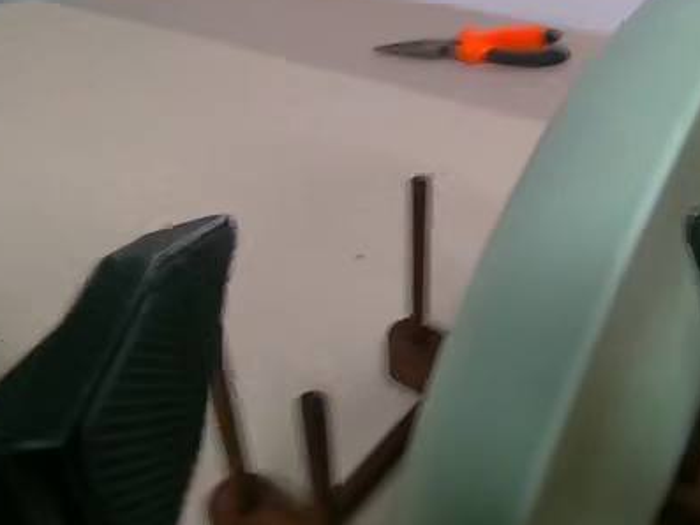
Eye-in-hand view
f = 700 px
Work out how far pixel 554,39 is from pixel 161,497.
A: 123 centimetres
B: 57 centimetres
B: 57 centimetres
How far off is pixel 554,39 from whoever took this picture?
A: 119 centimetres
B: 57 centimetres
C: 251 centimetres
B: 57 centimetres
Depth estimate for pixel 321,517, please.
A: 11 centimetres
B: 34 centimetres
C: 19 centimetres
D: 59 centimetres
C: 19 centimetres
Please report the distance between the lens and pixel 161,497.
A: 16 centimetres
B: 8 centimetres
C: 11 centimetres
B: 8 centimetres
